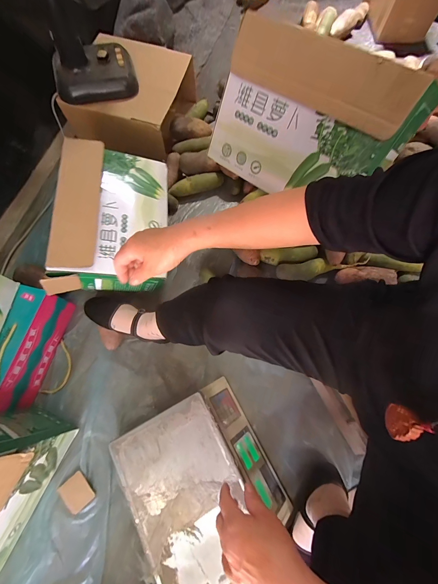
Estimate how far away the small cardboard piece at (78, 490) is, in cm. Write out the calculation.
Edges: (66, 480), (86, 506)
True size ≈ 7.9 cm
Apparent size = √((86 - 66)² + (506 - 480)²) = 33 px
Focal length ≈ 260 px
Depth = focal length × true size / apparent size = 260 × 7.9 / 33 = 62.2 cm
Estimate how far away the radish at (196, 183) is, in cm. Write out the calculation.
Edges: (169, 191), (223, 178)
True size ≈ 19.3 cm
Apparent size = √((223 - 169)² + (191 - 178)²) = 56 px
Depth = focal length × true size / apparent size = 260 × 19.3 / 56 = 89.6 cm
